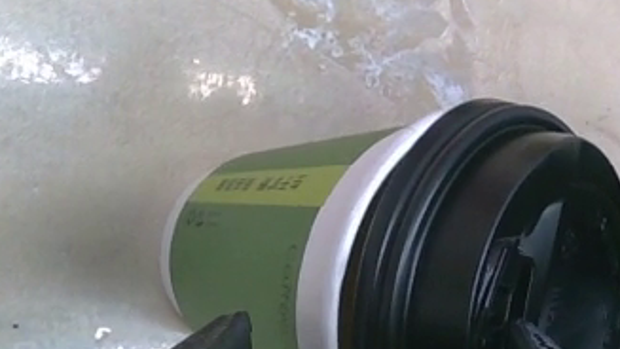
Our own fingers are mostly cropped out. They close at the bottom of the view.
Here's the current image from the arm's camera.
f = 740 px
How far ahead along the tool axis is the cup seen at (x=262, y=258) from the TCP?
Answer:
~20 millimeters.
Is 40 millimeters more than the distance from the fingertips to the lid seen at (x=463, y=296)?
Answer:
Yes.
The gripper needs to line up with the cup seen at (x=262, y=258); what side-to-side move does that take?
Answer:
25 millimeters left.
